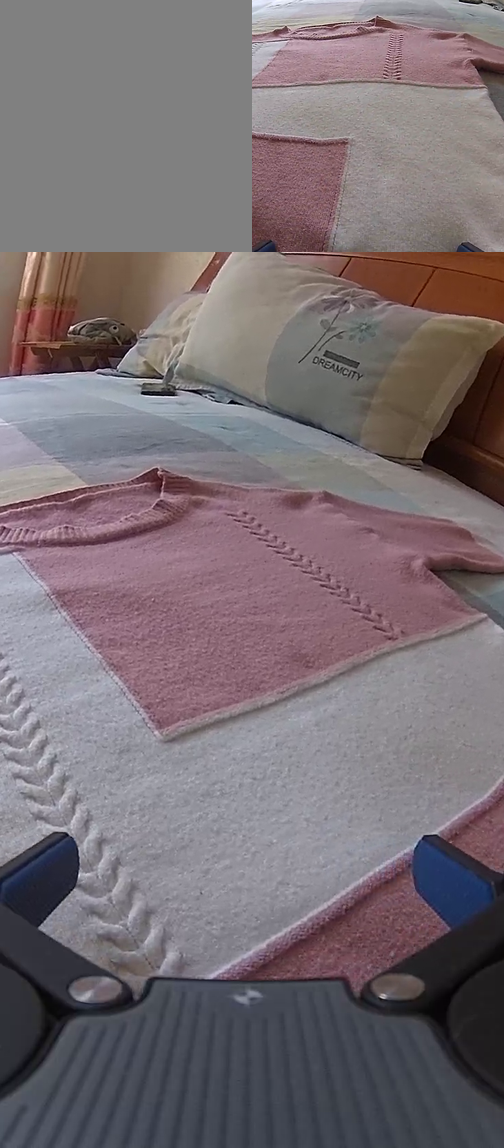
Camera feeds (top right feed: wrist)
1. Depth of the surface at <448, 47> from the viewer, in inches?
16.8 in.
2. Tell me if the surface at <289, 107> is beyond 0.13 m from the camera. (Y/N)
Y.
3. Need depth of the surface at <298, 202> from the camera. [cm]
16.9 cm.
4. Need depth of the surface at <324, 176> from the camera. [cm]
19.1 cm.
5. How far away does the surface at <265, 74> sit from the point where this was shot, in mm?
344 mm.
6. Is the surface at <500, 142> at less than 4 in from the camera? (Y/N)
N.
